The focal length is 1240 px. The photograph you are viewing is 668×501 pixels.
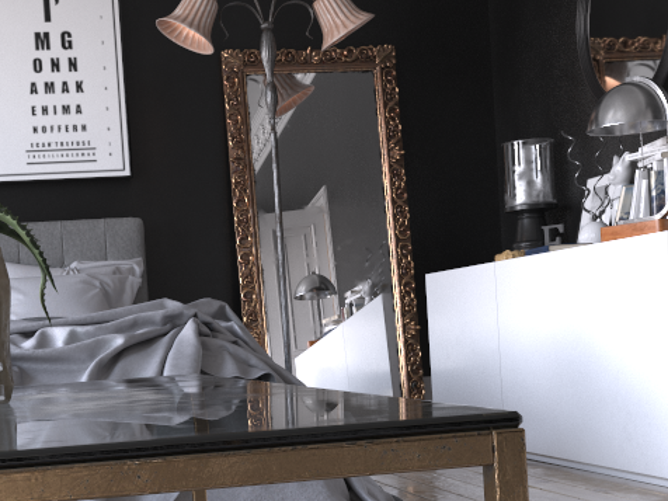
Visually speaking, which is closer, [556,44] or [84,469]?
[84,469]

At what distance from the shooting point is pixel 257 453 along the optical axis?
32.0 inches

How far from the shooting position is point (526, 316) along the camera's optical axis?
5408mm

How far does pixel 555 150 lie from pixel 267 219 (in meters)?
1.54

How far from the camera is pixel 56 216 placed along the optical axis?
6.66m

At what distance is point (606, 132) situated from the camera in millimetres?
4897

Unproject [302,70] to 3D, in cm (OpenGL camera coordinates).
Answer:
(-18, 98, -703)

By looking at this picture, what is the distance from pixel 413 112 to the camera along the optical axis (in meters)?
7.24

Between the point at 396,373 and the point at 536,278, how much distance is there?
69.3 inches

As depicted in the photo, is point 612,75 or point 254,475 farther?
point 612,75

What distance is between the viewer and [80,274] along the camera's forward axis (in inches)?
240

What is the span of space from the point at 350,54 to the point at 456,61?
63cm

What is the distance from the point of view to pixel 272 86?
20.7ft

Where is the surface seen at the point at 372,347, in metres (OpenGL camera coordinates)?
(0.21, -0.53, -6.89)

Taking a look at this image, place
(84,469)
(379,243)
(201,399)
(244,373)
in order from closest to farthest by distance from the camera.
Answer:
(84,469), (201,399), (244,373), (379,243)

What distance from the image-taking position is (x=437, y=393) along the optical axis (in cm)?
651

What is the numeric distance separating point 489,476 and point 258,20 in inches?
250

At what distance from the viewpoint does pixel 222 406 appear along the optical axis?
114 cm

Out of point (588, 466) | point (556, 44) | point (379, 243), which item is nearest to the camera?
point (588, 466)

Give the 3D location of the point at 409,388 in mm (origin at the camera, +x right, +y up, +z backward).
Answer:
(412, -756, -6876)

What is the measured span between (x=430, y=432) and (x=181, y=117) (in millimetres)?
6164

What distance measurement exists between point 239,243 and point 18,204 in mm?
1204

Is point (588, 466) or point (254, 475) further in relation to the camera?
point (588, 466)
